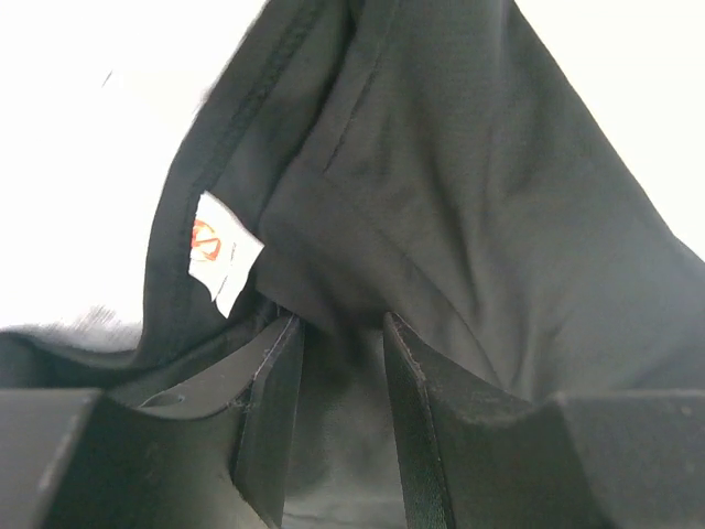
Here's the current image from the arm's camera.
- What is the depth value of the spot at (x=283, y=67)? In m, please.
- Roughly 0.116 m
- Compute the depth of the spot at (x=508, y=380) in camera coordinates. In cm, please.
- Roughly 17.1 cm
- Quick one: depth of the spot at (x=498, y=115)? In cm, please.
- Roughly 12.8 cm
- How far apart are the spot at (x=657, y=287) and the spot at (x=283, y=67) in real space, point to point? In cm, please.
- Roughly 15.4 cm
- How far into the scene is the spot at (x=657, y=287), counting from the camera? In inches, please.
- Roughly 6.3 in
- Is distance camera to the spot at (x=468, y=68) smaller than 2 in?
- No
